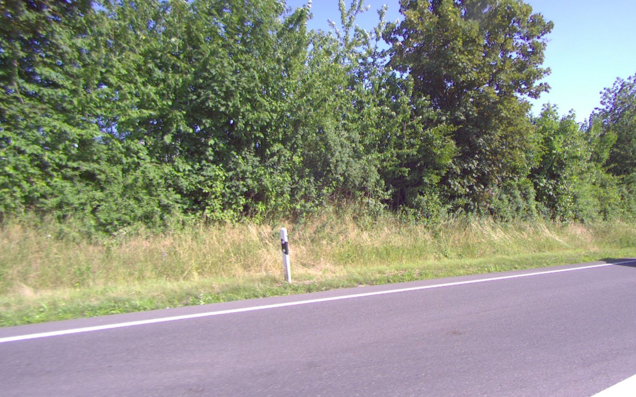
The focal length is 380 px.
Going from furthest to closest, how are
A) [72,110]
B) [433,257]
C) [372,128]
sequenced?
[372,128] > [433,257] > [72,110]

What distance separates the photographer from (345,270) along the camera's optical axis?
28.0 feet

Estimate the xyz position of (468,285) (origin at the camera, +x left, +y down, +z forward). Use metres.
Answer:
(-2.99, 1.67, 7.41)

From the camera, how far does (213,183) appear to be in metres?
9.77

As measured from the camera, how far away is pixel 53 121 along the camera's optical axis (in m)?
9.31

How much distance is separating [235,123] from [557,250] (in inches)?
480

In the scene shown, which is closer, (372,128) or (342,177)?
(342,177)

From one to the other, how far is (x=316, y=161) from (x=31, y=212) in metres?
7.34

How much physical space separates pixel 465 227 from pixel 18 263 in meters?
13.0

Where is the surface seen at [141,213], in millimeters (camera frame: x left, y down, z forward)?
(4304, 353, 9429)

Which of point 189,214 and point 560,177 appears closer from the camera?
point 189,214

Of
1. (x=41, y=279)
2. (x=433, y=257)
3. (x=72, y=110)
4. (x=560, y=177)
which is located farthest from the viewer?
(x=560, y=177)

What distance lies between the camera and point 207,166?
10.1 metres

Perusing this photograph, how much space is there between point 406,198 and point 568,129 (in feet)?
32.7

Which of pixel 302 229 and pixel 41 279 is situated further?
pixel 302 229

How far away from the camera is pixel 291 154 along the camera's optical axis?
11.2 metres

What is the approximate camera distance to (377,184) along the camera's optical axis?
13.3 m

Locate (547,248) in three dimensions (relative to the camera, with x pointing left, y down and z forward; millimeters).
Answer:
(-8774, 1826, 14240)

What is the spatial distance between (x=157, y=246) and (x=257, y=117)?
3744 mm

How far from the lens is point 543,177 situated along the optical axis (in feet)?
58.5

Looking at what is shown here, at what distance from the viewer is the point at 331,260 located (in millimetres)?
9763

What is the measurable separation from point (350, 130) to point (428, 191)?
369cm

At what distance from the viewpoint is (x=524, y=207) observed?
16722 millimetres
